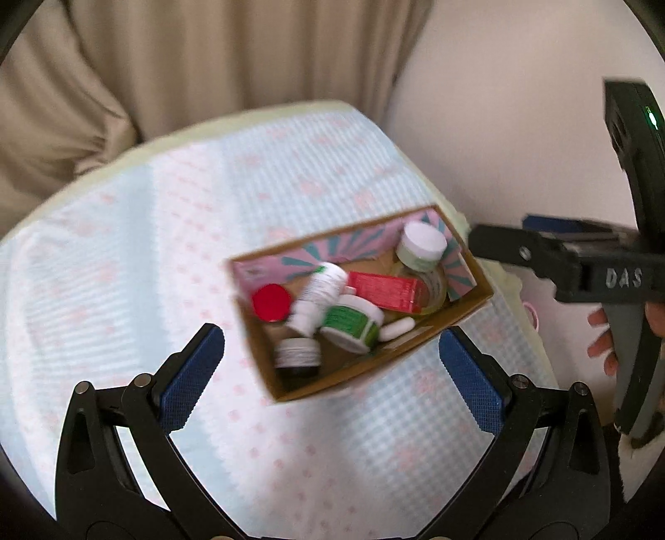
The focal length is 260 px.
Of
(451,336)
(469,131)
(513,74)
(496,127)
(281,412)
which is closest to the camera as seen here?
(451,336)

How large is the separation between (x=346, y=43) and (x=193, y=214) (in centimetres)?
64.2

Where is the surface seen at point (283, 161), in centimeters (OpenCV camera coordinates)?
(-10.1, -19.6, 49.8)

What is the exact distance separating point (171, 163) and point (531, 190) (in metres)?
0.81

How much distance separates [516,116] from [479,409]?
23.88 inches

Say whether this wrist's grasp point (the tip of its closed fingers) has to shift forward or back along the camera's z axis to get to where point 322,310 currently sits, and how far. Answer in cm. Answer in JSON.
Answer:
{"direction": "forward", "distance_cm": 18.6}

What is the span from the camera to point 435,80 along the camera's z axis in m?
0.55

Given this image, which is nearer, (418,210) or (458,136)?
(418,210)

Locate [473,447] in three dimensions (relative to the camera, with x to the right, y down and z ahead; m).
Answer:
(0.215, 0.292, 0.263)

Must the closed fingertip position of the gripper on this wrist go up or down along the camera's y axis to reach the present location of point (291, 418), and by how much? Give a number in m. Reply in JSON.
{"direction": "down", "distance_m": 0.176}

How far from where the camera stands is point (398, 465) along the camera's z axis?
0.833ft

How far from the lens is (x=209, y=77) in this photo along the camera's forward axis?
1.616 ft

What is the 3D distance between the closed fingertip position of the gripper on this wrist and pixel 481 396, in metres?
0.08

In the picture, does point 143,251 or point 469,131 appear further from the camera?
point 469,131

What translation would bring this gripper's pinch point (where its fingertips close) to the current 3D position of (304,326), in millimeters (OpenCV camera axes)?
(-35, 51, 175)

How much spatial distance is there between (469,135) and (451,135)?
61 mm

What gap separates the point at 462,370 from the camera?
0.09 m

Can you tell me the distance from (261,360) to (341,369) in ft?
0.33

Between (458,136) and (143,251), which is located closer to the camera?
(143,251)

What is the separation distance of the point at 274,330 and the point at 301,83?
0.73 meters

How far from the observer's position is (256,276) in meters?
0.32

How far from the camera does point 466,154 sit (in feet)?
1.88

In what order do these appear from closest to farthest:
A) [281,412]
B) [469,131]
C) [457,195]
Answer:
[281,412], [469,131], [457,195]

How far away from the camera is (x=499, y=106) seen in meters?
0.42

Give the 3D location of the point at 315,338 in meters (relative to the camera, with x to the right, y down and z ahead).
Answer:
(-0.023, 0.111, 0.336)

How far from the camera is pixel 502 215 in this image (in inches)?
21.09
